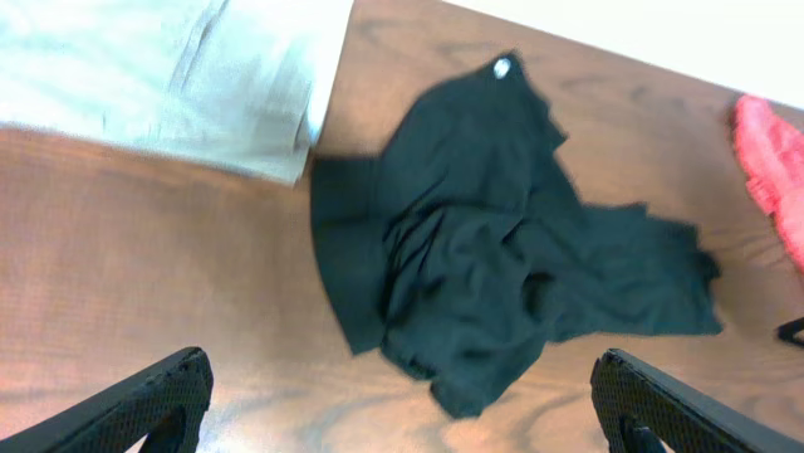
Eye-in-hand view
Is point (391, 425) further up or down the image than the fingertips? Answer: down
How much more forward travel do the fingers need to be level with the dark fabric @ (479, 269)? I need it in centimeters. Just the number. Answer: 26.0
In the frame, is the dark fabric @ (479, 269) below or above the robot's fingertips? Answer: above
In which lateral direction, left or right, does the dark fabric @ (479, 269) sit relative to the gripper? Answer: right
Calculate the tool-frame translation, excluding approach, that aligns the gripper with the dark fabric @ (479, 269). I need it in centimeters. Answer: right 7.1; down 13.4
